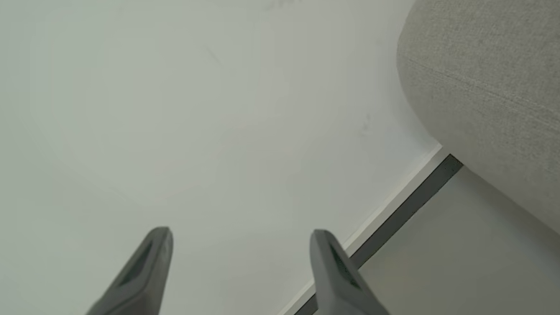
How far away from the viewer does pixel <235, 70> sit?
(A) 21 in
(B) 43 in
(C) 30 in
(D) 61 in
(A)
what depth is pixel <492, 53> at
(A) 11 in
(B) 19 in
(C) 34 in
(A)
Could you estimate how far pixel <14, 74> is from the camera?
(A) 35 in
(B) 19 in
(B)
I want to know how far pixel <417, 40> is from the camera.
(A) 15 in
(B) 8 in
(A)
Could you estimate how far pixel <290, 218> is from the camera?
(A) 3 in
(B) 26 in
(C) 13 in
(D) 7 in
(B)
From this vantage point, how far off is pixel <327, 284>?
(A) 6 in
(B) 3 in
(B)
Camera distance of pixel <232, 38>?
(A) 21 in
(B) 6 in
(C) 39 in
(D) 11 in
(A)
